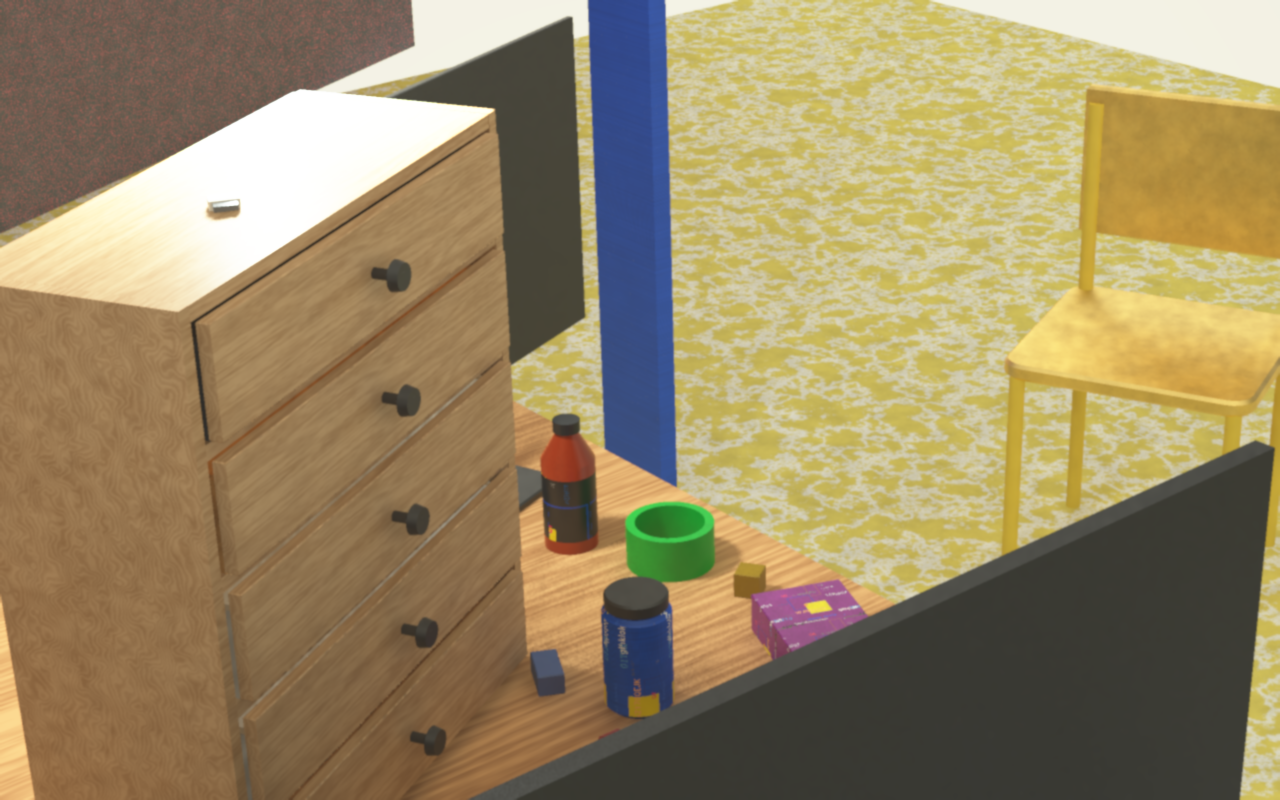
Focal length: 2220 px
Operator: Which of these two is further from the camera: pixel 127,712, the jar @ 637,647?
Robot: The more distant is the jar @ 637,647.
Operator: From where this photo was taken, how far away is the bottle @ 569,489?
Robot: 2.39 m, roughly.
Operator: How far away from the viewer does pixel 92,457 sit?
Robot: The camera is 1.66 m from pixel 92,457.
Operator: Distance of the block @ 547,672 from the lens?
Robot: About 2.16 m from the camera.
